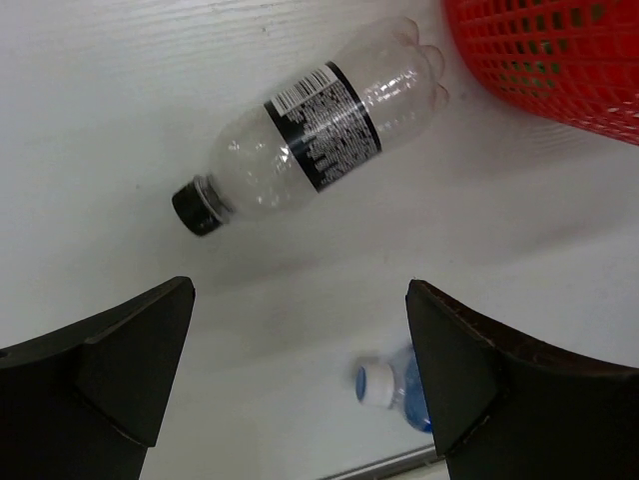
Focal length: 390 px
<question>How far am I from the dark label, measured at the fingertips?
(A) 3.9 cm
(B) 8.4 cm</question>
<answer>(B) 8.4 cm</answer>
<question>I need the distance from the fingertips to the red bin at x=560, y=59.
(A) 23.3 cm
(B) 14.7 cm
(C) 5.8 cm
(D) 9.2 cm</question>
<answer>(B) 14.7 cm</answer>
